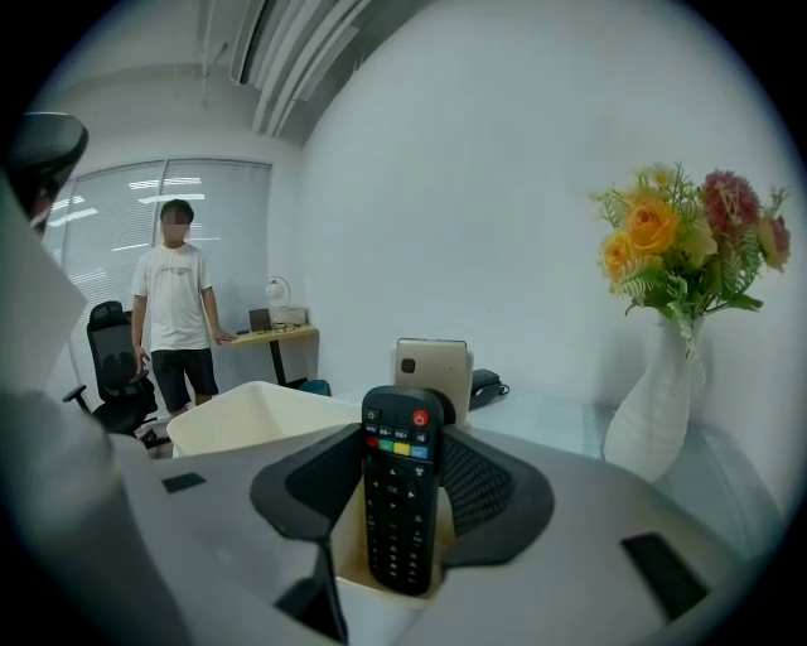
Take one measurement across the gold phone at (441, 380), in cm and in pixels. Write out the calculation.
Actual size ≈ 4.8 cm
Edges: (393, 378), (470, 382)
Size in pixels = √((470 − 393)² + (382 − 378)²) = 77 px
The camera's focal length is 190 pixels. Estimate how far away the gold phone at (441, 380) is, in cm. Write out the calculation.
Depth = focal length × actual size ÷ size in pixels = 190 × 4.8 ÷ 77 = 11.8 cm
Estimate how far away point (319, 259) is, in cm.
115.6
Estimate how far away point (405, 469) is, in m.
0.10
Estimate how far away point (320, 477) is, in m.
0.07
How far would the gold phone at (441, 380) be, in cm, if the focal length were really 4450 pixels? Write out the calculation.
Depth = focal length × actual size ÷ size in pixels = 4450 × 4.8 ÷ 77 = 277.4 cm
